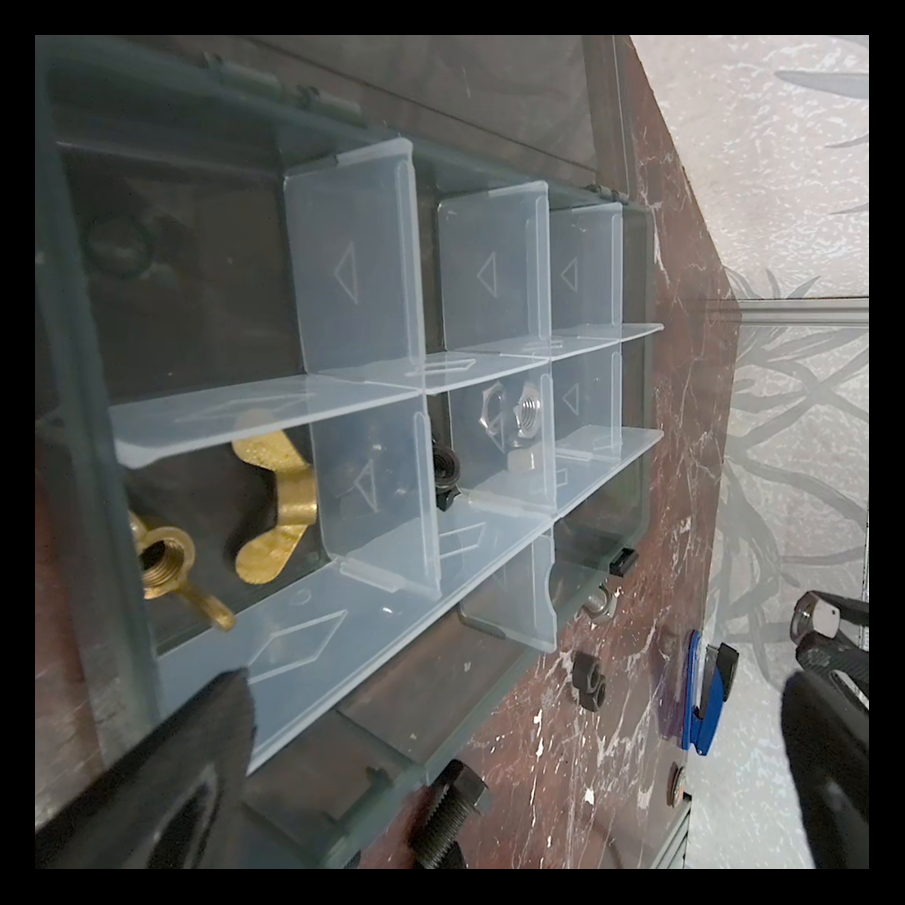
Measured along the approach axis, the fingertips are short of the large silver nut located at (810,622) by 0.117 metres.
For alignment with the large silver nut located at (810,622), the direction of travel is right.
